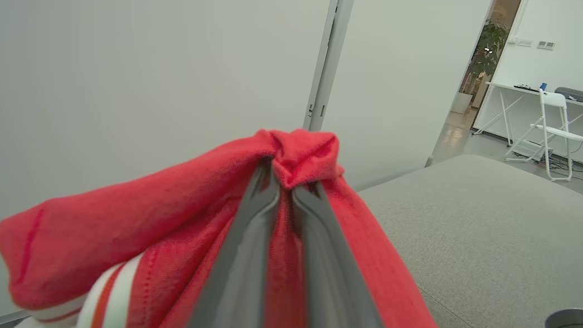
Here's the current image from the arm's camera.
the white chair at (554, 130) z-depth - 256.0 centimetres
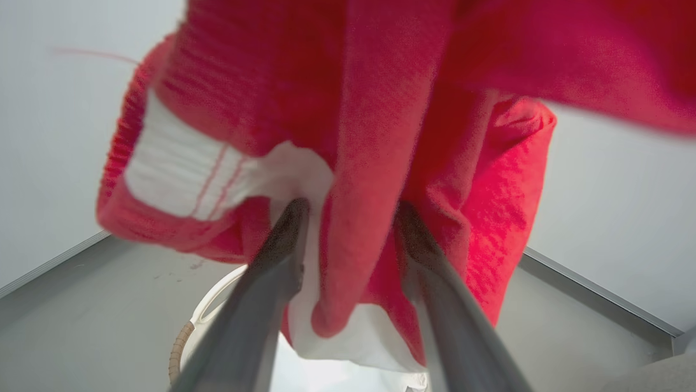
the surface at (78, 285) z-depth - 53.6 centimetres
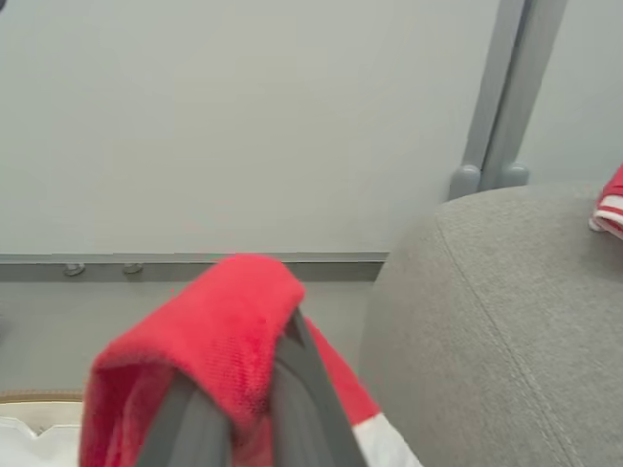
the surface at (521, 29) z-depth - 63.0 centimetres
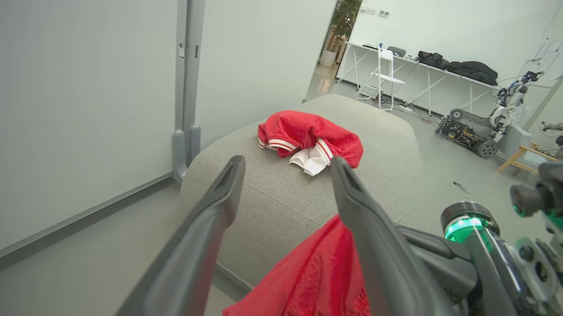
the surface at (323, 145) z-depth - 43.5 centimetres
